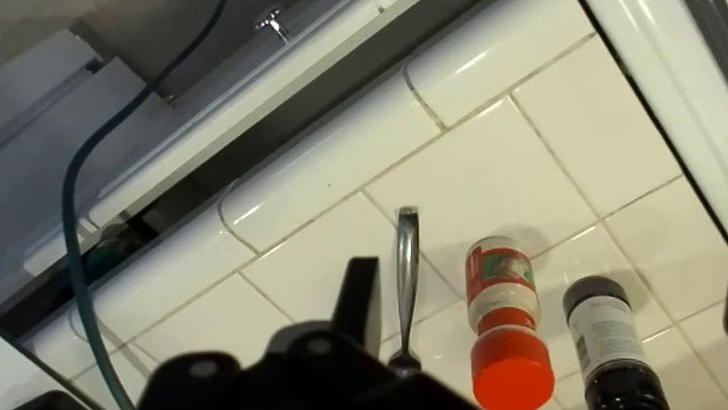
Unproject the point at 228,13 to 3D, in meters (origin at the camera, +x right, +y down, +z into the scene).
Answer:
(-0.260, -0.372, 1.295)

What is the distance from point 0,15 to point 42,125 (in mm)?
421

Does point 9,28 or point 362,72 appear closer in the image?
point 362,72

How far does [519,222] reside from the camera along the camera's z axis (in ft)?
1.356

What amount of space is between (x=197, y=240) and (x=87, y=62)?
3.169 feet

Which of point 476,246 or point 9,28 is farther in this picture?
point 9,28

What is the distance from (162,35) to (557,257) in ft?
3.700

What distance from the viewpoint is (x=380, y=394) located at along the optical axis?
9.4 centimetres

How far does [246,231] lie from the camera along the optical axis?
1.434 ft

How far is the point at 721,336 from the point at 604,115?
0.207 metres

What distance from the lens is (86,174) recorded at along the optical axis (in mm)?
559

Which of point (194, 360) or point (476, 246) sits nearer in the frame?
point (194, 360)

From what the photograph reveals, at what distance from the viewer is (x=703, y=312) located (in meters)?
0.439

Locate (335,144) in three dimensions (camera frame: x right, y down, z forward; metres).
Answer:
(-0.017, -0.037, 0.400)

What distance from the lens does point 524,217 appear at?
411mm

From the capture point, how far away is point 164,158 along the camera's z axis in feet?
1.577

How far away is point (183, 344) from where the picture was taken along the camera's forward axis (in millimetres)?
497

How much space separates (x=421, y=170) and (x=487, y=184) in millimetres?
42

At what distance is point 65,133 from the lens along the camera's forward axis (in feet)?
3.653

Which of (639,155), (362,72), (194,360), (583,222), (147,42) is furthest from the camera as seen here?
(147,42)

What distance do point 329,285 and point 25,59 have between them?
3.140 ft

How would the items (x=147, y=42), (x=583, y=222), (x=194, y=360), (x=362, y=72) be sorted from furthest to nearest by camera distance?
(x=147, y=42), (x=362, y=72), (x=583, y=222), (x=194, y=360)

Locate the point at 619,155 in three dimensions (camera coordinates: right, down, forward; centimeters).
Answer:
(15.7, -3.1, 38.2)
